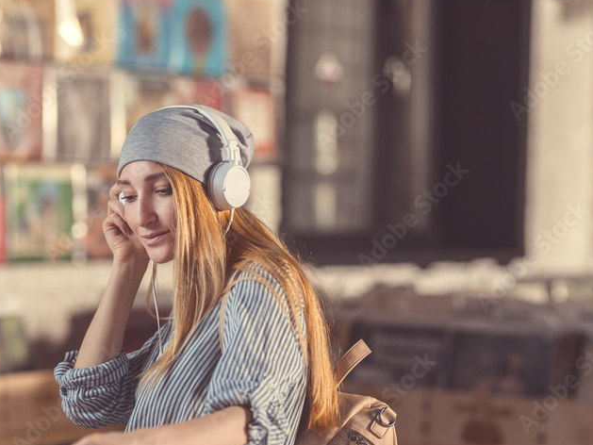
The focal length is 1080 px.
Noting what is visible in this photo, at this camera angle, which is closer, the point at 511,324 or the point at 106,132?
the point at 511,324

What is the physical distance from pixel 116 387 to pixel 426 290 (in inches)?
192

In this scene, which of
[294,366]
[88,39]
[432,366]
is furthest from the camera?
[88,39]

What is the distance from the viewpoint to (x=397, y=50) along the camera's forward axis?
6.82m

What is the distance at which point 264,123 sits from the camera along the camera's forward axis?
5212 millimetres

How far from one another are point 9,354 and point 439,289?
3231 millimetres

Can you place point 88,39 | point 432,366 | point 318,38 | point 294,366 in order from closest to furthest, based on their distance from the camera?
point 294,366 → point 432,366 → point 88,39 → point 318,38

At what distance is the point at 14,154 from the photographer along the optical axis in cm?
432

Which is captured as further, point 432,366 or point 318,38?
point 318,38

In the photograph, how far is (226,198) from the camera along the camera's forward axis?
1534 millimetres

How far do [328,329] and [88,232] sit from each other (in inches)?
120

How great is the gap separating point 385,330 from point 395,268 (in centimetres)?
242

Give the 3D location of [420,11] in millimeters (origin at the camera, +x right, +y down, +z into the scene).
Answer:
(808, -1377, 7102)

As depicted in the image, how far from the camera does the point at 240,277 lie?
150 centimetres

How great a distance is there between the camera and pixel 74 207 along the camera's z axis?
14.9 ft

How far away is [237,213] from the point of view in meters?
1.64

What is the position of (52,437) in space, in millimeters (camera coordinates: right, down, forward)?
(-865, 763, 3827)

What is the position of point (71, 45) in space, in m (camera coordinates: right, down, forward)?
(-0.93, -0.73, 4.49)

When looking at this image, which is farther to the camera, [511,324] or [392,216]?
[392,216]

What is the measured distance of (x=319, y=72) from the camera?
20.5ft

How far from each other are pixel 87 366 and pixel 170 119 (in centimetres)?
43

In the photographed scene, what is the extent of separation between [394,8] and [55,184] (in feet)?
10.2

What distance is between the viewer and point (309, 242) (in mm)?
6194
